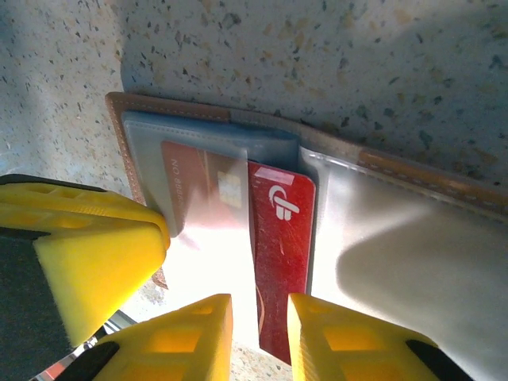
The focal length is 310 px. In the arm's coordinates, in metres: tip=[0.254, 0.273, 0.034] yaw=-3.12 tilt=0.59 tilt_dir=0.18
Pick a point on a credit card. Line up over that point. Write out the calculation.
Credit card: pixel (282, 230)
Where the gripper would land: (279, 283)
Gap right in the picture ≈ 0.000 m
Gap up in the picture ≈ 0.022 m
Picture right, in the arm's axes = (cos(yaw), sin(yaw)) = (cos(-3.12), sin(-3.12)) = (-1.000, -0.022)
Picture up, in the arm's axes = (-sin(yaw), cos(yaw)) = (0.022, -1.000)
Move = gap right × picture right + gap up × picture up = 0.000 × (-1.000, -0.022) + 0.022 × (0.022, -1.000) = (0.000, -0.022) m
Goal = tip + move = (0.254, 0.273) + (0.000, -0.022) = (0.254, 0.251) m
Length of the move = √(0.000² + (-0.022)²) = 0.022 m
Lined up before the move (within 0.02 m)? 0.022 ≥ 0.02, so no
